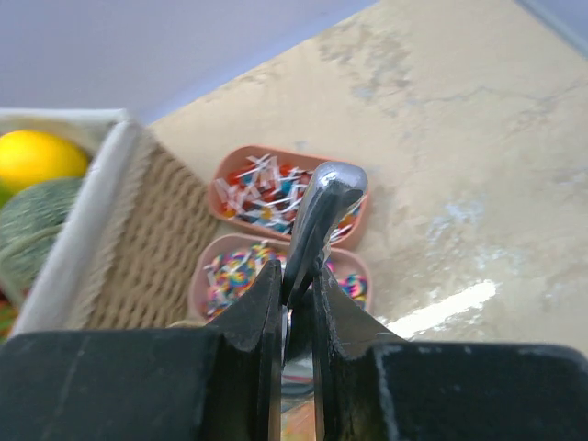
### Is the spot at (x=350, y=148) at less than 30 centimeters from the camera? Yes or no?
No

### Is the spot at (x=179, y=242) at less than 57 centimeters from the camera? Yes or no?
Yes

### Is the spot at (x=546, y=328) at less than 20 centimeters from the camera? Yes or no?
No

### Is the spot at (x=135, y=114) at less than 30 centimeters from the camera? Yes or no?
No

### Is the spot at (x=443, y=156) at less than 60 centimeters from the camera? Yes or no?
Yes

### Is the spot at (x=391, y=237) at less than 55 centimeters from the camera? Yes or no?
Yes

